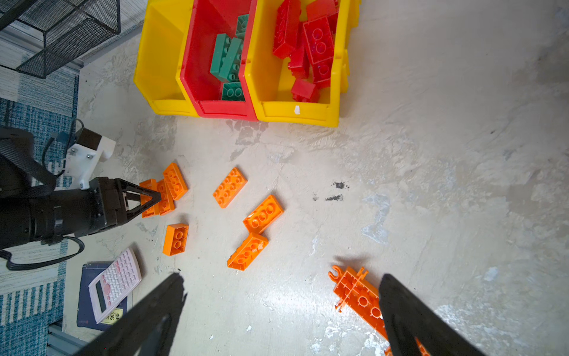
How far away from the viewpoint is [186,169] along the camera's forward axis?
15.61 inches

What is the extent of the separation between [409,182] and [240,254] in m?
0.25

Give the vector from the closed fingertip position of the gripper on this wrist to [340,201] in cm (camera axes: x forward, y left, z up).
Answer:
(18.0, -8.2, 1.7)

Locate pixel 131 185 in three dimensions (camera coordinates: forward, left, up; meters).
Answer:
(0.329, 0.246, -0.015)

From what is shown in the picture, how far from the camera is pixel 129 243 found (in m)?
0.45

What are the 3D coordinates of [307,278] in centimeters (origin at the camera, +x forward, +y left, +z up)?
(28.3, -3.7, -13.5)

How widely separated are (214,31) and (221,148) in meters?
0.18

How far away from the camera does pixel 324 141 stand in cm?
29.0

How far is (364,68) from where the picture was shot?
0.28m

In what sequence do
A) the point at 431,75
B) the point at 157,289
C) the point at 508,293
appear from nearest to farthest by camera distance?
the point at 157,289 → the point at 508,293 → the point at 431,75

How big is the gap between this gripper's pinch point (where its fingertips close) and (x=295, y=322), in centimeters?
24.0

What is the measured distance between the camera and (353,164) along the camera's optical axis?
0.27 meters

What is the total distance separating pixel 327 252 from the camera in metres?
0.28

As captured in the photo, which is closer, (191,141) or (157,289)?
(157,289)

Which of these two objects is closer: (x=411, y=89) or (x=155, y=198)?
(x=411, y=89)

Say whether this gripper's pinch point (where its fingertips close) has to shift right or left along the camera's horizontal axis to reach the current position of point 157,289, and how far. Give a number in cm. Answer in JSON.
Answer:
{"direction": "left", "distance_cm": 4.9}

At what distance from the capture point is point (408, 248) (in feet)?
0.79

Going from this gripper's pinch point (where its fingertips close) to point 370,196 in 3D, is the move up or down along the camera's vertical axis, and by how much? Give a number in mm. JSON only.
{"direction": "up", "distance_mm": 25}

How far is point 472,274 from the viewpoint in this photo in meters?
0.21

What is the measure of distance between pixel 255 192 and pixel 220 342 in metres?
0.24

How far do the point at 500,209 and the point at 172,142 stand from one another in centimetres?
51.4

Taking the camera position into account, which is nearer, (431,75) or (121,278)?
(431,75)

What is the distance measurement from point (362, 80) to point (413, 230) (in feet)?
0.63

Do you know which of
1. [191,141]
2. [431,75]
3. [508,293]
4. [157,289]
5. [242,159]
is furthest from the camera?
[191,141]

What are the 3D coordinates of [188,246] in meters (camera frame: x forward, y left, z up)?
(0.377, 0.175, -0.124)

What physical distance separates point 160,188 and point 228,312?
0.25m

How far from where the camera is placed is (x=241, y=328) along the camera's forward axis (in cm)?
31.9
